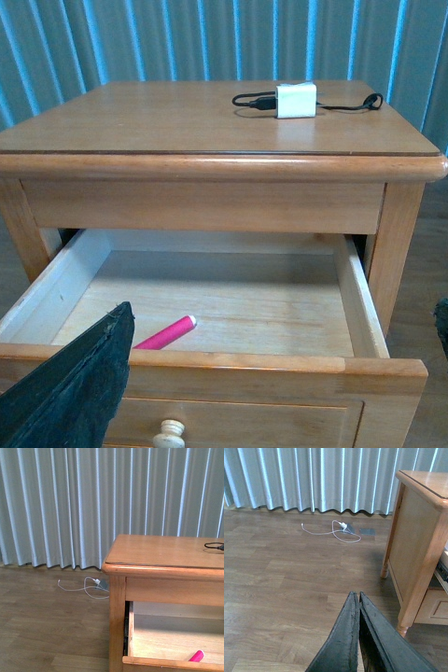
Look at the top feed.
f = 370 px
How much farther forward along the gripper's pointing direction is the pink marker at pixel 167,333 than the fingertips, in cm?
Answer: 22.1 cm
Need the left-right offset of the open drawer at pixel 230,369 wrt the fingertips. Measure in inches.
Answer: left 0.8 in
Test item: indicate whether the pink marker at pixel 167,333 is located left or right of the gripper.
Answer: left
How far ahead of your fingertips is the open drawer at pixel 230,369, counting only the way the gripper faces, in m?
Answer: 0.091 m
